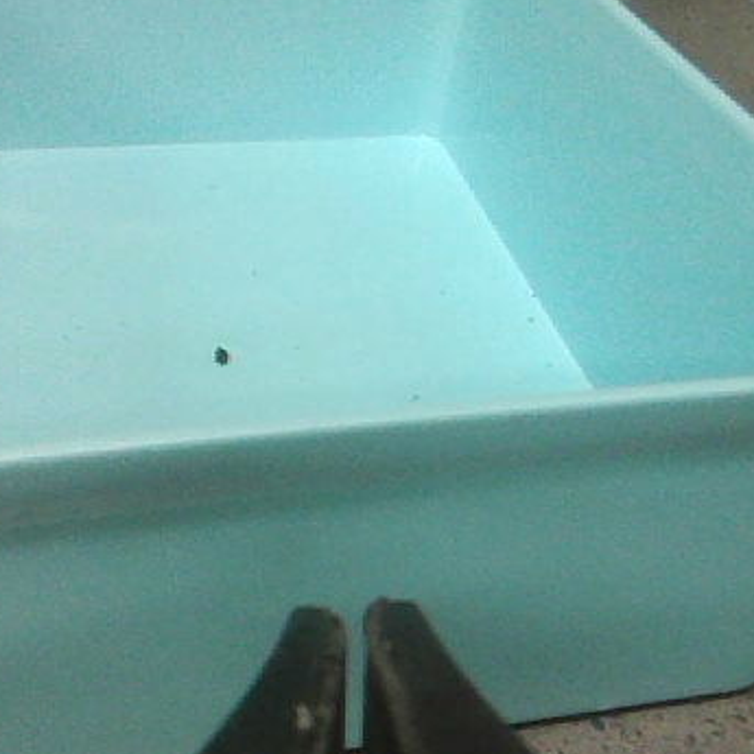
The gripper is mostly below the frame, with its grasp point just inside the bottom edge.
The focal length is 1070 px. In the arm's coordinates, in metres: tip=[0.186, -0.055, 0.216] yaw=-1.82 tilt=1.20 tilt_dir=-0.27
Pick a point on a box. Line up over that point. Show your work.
Box: at (130, 302)
Going straight down, the gripper lands: below the image
Offset right in the image ≈ -0.063 m
Offset up in the image ≈ 0.226 m
Image right, in the arm's axes = (cos(yaw), sin(yaw)) = (cos(-1.82), sin(-1.82)) = (-0.247, -0.969)
Image up, in the arm's axes = (-sin(yaw), cos(yaw)) = (0.969, -0.247)
Move = offset right * image right + offset up * image up = -0.063 * (-0.247, -0.969) + 0.226 * (0.969, -0.247) = (0.235, 0.005) m
New position = tip + move = (0.186, -0.055) + (0.235, 0.005) = (0.421, -0.050) m
Length of the move = sqrt(0.235^2 + 0.005^2) = 0.235 m
Lined up before moving (within 0.02 m)? 0.235 >= 0.02, so no
